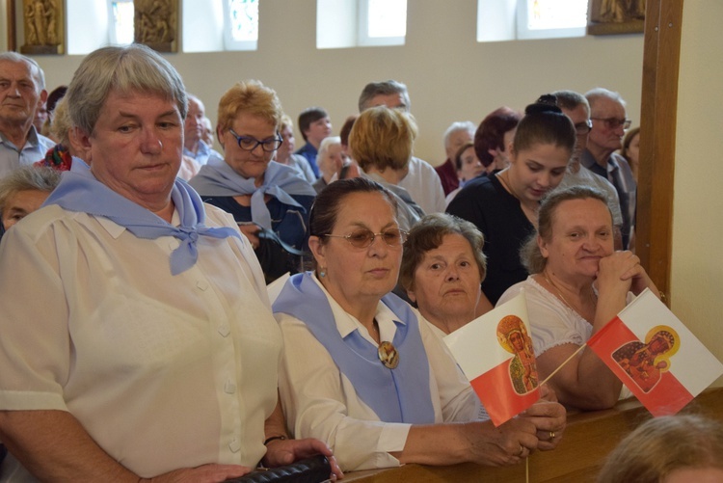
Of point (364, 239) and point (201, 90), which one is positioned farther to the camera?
point (201, 90)

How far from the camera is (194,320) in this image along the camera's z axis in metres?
2.23

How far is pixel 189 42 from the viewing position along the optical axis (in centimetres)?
1198

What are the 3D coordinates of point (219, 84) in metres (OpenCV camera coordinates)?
(-1.66, -1.84, 11.73)

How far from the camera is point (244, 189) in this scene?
418cm

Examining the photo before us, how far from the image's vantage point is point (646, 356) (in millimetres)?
2848

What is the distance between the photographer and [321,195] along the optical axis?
9.62 ft

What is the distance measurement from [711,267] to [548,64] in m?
5.88

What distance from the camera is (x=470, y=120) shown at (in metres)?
9.95

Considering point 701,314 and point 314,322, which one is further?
point 701,314

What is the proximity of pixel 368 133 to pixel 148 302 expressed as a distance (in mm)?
2360

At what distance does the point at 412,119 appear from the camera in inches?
186

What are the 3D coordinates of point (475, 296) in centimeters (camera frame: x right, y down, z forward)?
(39, 19, 339)

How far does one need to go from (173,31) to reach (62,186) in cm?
1005

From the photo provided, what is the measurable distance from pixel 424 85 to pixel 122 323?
27.3ft

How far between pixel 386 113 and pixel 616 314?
177 cm

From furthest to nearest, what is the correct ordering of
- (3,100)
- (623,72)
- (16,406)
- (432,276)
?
(623,72), (3,100), (432,276), (16,406)

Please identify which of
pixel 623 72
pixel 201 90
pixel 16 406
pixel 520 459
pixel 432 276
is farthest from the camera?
pixel 201 90

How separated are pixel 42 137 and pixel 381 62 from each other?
18.1 ft

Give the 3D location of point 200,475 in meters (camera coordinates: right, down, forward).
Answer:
(-0.35, 0.50, 2.15)

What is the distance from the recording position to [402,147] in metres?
4.45

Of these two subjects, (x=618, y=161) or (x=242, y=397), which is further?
(x=618, y=161)

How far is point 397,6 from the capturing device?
10.9 m
